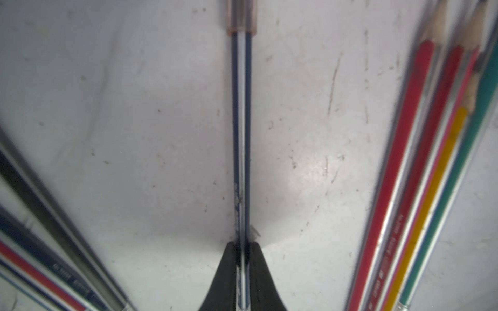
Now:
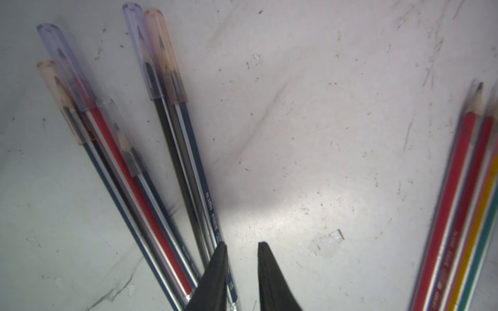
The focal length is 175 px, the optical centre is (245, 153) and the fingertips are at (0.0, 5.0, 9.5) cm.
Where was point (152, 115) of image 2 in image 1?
out of view
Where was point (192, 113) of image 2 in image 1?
out of view
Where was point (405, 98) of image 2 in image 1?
[323, 27]
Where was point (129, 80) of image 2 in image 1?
out of view
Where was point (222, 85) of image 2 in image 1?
[15, 30]
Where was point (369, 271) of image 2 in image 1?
[298, 266]
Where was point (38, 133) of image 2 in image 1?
out of view
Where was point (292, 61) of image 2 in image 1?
out of view
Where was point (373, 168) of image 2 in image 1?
[286, 143]
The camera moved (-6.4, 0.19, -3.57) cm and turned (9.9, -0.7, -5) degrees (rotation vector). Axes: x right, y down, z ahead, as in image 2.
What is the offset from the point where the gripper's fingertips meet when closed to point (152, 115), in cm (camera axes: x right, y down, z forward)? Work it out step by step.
Match in image 1: out of view, so can't triangulate
Depth by eye: about 10.9 cm
Right of the camera: about -5.8 cm
Down from the camera: about -2.2 cm
From the fingertips = (right, down, depth) - fingertips = (-5.8, -2.2, 10.9) - (0.0, 5.0, 9.5) = (-5.8, -7.2, 1.4) cm
Is that point where the fingertips would close? no
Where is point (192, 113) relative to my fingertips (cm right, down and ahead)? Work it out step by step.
Match in image 1: out of view, so can't triangulate
Depth by eye: about 10.9 cm
Right of the camera: about -3.3 cm
Down from the camera: about -2.3 cm
From the fingertips = (right, down, depth) - fingertips = (-3.3, -2.3, 10.9) - (0.0, 5.0, 9.5) = (-3.3, -7.3, 1.4) cm
Is that point where the fingertips would close? no
